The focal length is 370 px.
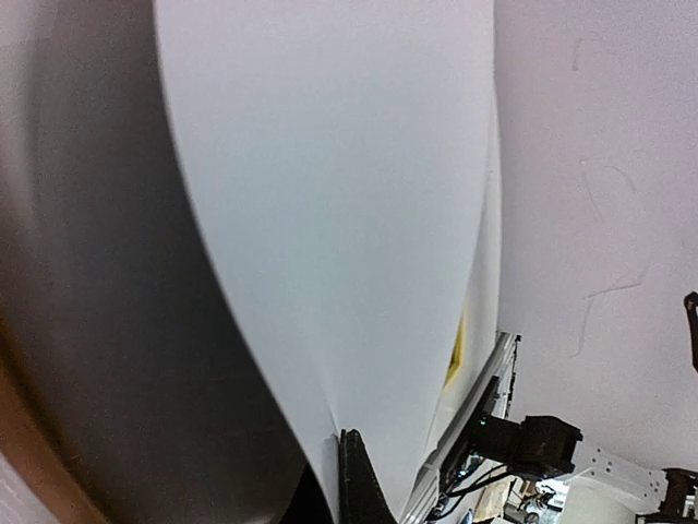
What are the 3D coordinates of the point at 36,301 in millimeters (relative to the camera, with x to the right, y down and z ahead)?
(-93, 14, 88)

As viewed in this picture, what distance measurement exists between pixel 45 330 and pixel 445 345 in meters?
0.340

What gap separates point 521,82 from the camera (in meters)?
0.420

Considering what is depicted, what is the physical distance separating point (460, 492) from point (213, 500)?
48.8cm

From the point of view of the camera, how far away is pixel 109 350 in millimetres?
108

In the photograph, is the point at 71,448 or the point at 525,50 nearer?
the point at 71,448

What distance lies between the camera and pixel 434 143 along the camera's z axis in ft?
0.940

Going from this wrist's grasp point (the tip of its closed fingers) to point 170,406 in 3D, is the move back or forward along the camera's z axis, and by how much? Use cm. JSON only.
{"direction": "forward", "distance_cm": 3.4}

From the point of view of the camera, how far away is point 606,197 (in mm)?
409

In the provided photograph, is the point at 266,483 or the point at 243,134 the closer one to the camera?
the point at 243,134

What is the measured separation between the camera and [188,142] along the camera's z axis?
12.4 centimetres

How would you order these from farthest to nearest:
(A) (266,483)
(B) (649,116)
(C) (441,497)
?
(C) (441,497)
(B) (649,116)
(A) (266,483)

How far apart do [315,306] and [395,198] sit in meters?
0.098

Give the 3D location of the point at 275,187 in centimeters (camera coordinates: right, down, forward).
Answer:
(-2.8, -3.0, 16.0)

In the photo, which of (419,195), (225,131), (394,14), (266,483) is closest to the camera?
(225,131)

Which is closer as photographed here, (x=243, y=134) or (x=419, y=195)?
(x=243, y=134)

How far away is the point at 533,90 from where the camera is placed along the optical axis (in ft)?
1.359

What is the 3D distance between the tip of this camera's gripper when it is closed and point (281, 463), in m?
0.109

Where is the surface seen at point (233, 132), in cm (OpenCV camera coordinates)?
(-4.1, -4.9, 13.9)

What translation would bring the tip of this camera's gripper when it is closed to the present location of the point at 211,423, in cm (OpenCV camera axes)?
(-5.5, 1.9, 5.0)

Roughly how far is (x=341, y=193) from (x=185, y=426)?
13.9cm

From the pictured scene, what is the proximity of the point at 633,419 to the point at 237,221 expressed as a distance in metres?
0.728

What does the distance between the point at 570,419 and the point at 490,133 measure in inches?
21.67

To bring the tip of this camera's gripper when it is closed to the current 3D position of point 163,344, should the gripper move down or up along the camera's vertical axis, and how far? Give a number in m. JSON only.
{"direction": "up", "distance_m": 0.020}

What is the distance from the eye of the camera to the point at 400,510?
343 millimetres

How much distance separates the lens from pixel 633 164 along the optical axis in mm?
369

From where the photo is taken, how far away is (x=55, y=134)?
0.086m
